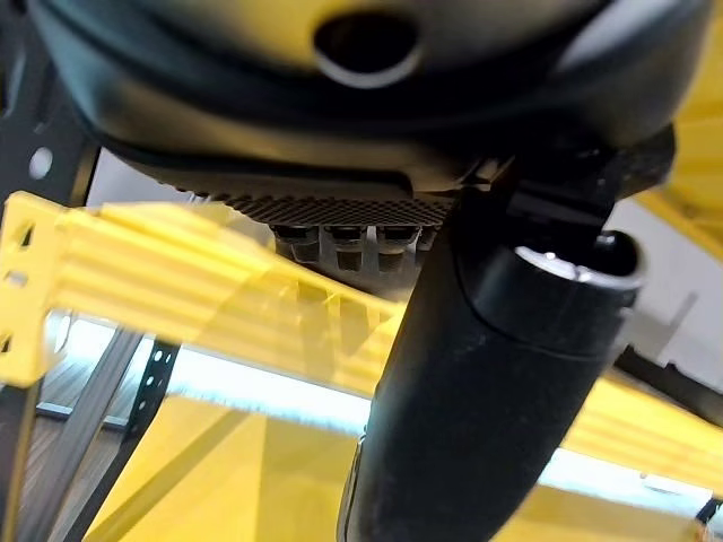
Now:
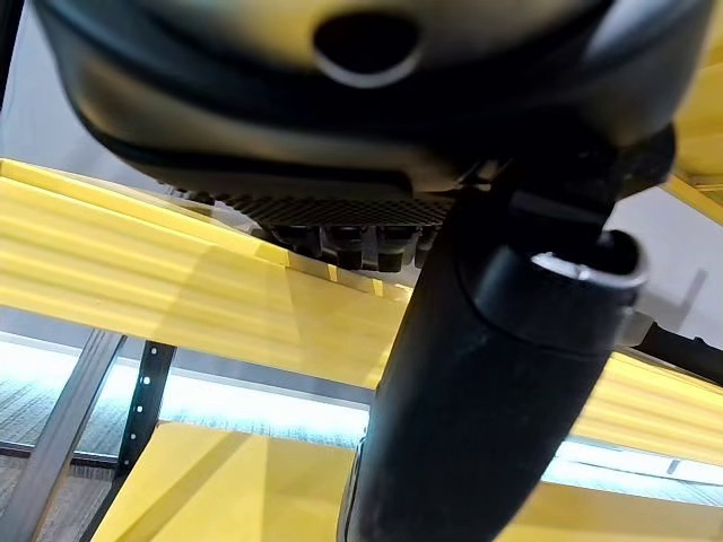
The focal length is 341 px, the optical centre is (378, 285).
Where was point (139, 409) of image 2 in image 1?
[150, 380]
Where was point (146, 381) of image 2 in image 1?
[158, 354]
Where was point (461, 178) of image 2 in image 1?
on the gripper
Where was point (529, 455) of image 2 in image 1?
on the gripper
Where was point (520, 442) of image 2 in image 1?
on the gripper
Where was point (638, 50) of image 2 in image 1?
on the gripper
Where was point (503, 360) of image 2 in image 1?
on the gripper
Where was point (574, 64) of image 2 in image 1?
on the gripper
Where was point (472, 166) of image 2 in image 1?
on the gripper
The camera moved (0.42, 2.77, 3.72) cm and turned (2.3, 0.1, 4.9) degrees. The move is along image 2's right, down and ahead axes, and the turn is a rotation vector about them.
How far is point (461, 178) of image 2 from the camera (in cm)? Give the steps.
In image 1: it moves with the camera, so can't triangulate
Estimated depth ≈ 6.0 cm
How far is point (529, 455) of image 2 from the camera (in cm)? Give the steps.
In image 1: it moves with the camera, so can't triangulate
Estimated depth ≈ 7.0 cm
